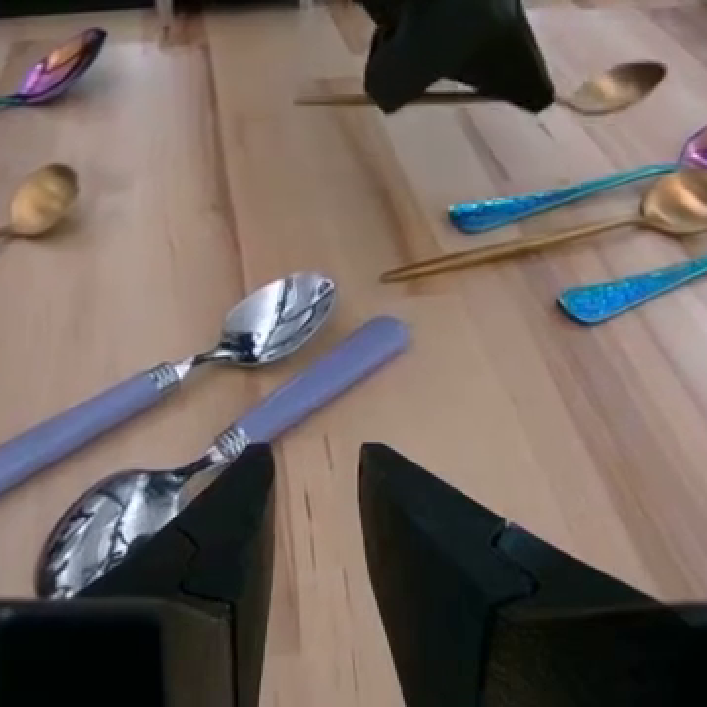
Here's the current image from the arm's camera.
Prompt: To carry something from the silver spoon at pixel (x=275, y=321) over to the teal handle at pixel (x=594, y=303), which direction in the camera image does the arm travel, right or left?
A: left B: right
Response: B

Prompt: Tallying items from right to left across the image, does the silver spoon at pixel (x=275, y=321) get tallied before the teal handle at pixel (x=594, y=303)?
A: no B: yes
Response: A

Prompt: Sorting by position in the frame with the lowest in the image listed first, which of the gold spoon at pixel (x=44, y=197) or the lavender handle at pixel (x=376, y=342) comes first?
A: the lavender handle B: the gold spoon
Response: A

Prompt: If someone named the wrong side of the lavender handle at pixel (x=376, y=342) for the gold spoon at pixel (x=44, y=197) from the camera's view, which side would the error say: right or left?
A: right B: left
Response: A

